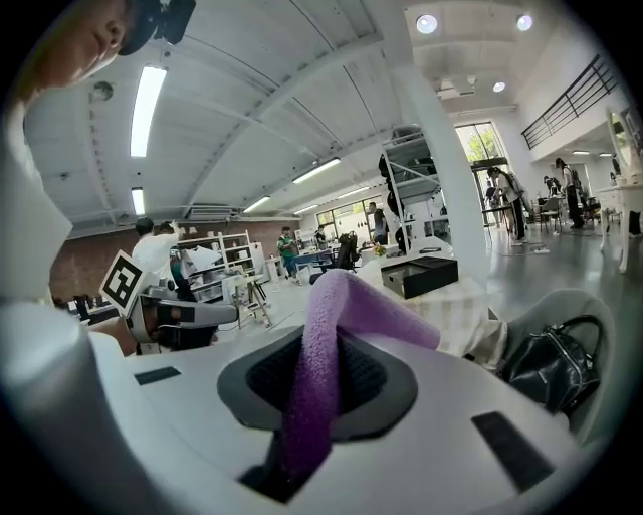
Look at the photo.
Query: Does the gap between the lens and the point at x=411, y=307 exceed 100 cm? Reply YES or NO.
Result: NO
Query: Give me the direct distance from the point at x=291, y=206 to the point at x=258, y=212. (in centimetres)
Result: 126.4 cm
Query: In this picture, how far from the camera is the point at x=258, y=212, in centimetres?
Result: 504.8 cm
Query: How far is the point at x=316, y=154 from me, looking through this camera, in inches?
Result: 115.7 in
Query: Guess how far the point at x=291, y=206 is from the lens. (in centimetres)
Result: 482.7 cm
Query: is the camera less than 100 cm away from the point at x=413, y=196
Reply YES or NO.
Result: NO
